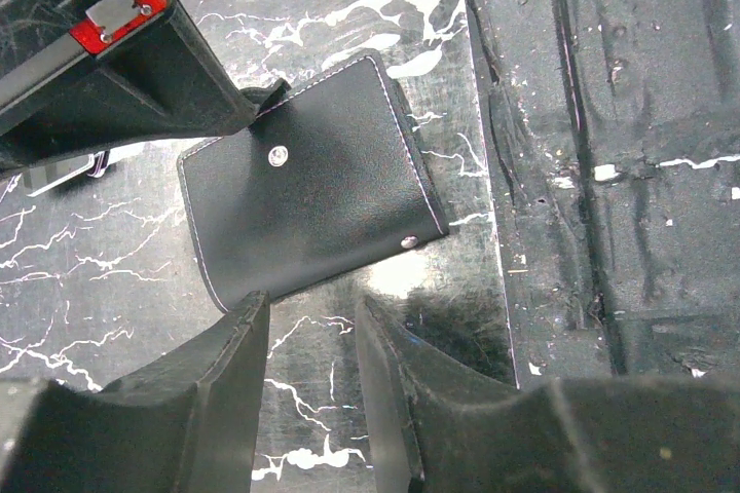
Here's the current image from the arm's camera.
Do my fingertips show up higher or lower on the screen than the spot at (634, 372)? higher
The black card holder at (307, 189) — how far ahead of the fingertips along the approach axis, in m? approximately 0.050 meters
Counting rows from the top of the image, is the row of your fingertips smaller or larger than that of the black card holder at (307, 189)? larger
